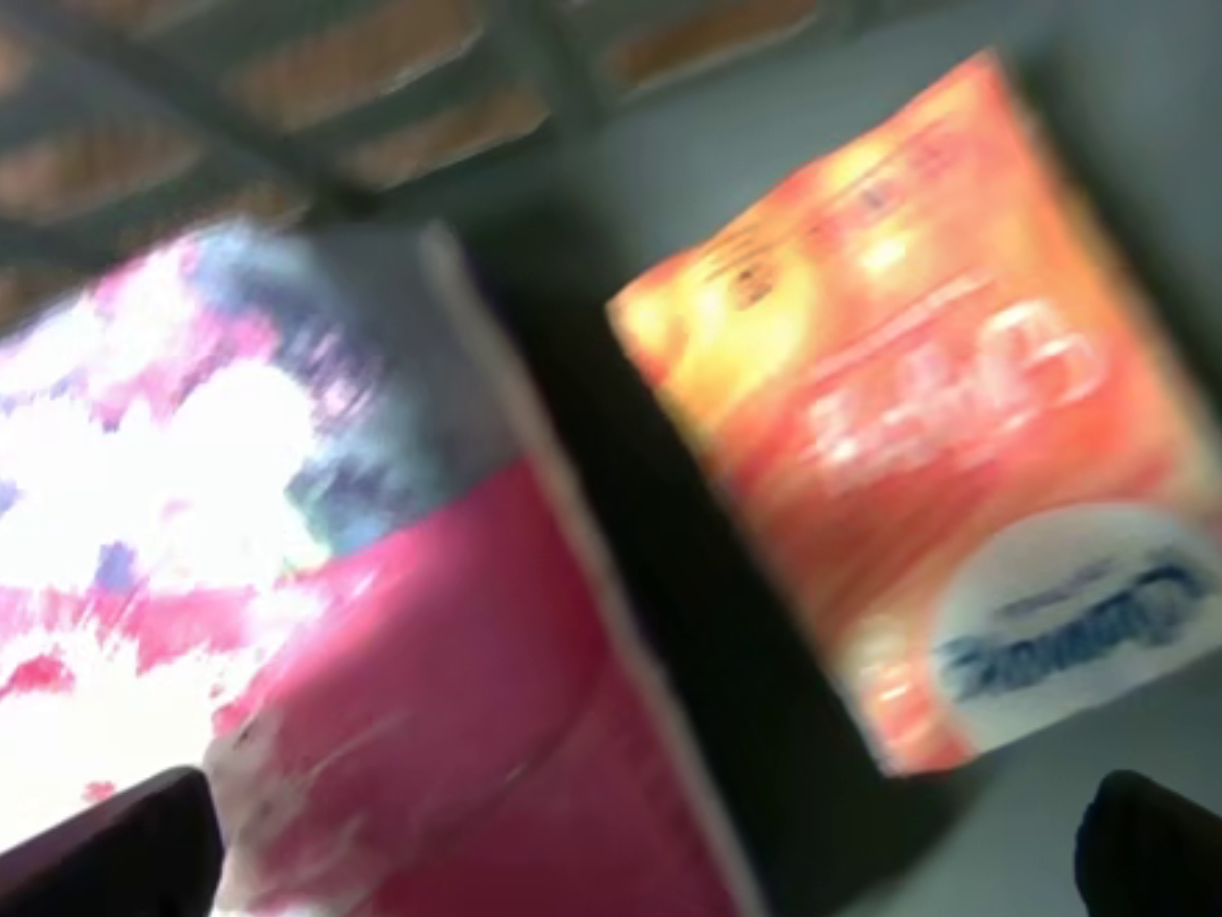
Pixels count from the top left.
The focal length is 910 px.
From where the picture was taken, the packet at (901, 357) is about 104 mm away.
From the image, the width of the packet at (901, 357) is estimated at 51 mm.
